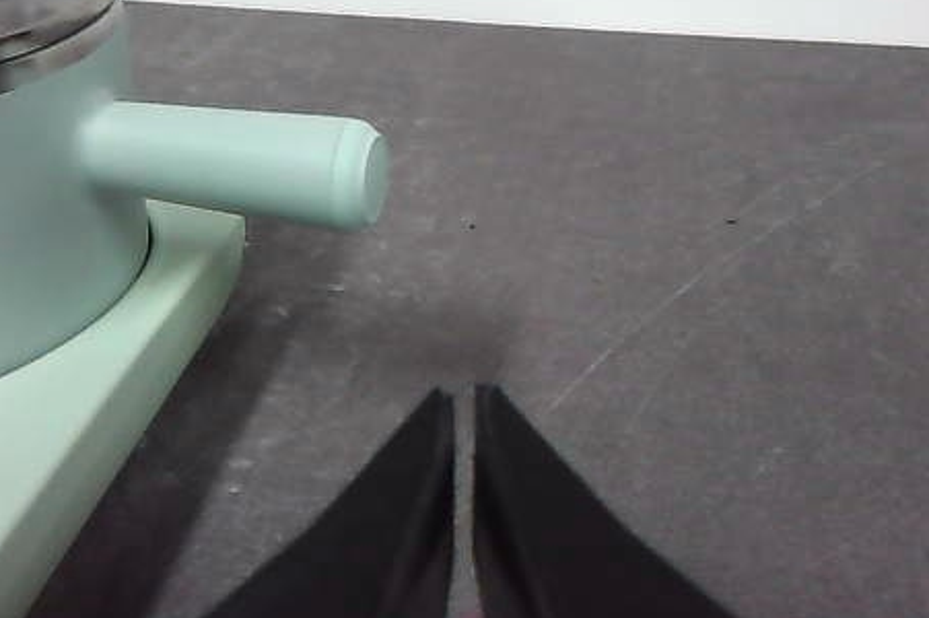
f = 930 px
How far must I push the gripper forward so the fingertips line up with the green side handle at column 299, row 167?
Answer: 0.129 metres.
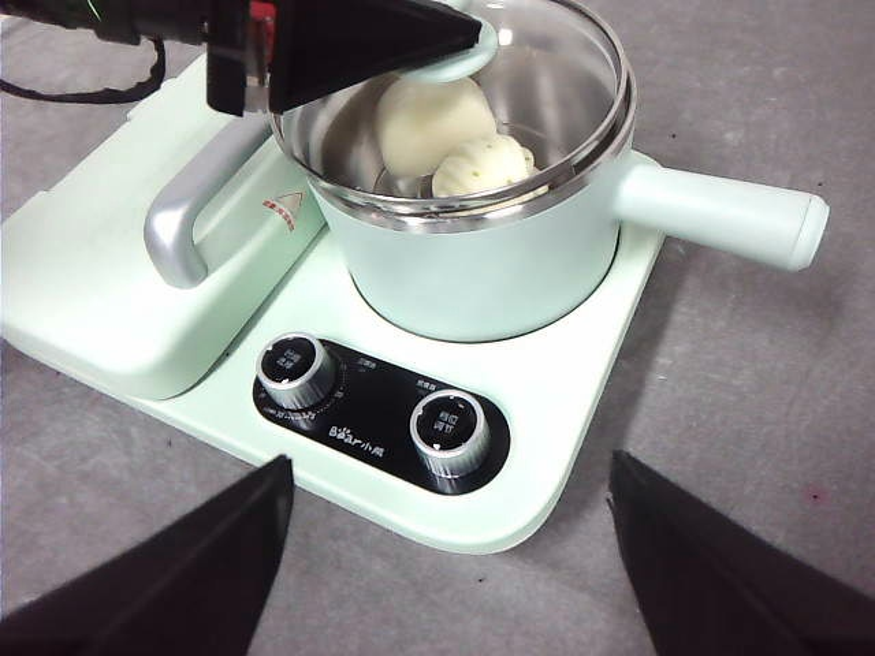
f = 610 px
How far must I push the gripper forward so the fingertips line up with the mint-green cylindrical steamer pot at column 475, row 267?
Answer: 0.150 metres.
